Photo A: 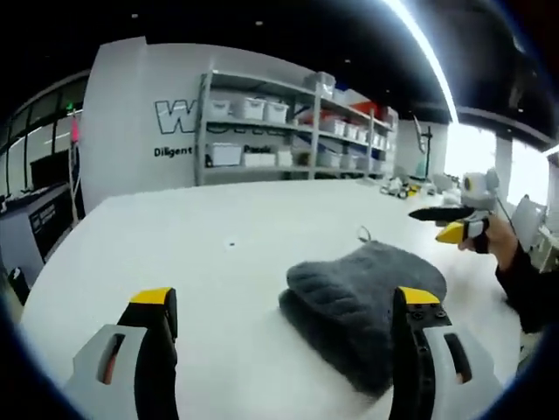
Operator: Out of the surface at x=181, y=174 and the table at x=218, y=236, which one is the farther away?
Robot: The surface at x=181, y=174.
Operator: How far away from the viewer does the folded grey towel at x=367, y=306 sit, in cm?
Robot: Approximately 13.4 centimetres.
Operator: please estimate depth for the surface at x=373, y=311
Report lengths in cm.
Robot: Approximately 12.9 centimetres.
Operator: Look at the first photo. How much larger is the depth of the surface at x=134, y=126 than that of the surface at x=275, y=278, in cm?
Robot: Approximately 130.2 centimetres.
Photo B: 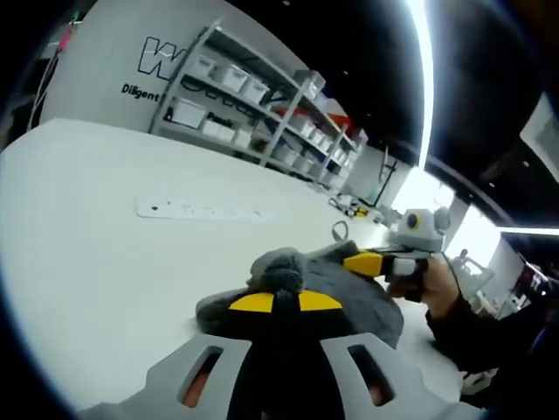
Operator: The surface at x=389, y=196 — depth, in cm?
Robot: Approximately 513.2 centimetres.
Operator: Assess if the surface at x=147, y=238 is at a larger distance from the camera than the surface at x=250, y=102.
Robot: No.
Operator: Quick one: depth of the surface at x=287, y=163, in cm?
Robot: Approximately 300.3 centimetres.
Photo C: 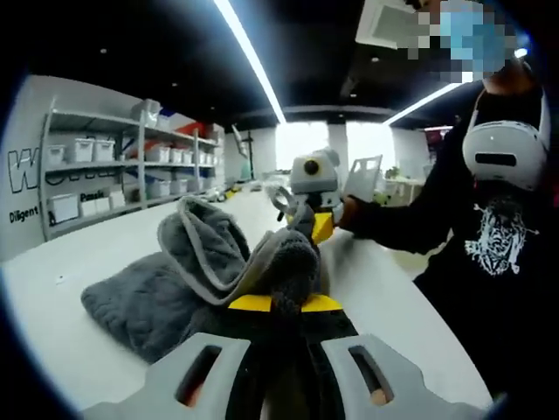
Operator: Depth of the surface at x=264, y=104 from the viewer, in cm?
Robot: Approximately 419.2 centimetres.
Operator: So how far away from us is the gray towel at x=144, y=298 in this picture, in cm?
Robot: Approximately 14.3 centimetres.
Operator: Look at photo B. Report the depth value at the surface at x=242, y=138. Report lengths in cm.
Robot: Approximately 235.4 centimetres.
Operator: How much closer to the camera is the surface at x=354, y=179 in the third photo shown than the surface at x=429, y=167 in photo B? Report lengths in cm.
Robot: 295.6 centimetres.
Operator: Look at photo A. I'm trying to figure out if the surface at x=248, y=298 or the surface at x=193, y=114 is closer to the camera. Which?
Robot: The surface at x=248, y=298.
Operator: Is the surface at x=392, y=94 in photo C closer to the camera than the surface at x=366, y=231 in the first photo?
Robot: No.
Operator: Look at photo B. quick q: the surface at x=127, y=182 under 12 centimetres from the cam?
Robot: No.
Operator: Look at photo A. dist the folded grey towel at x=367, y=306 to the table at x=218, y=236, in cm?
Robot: Approximately 32.4 centimetres.
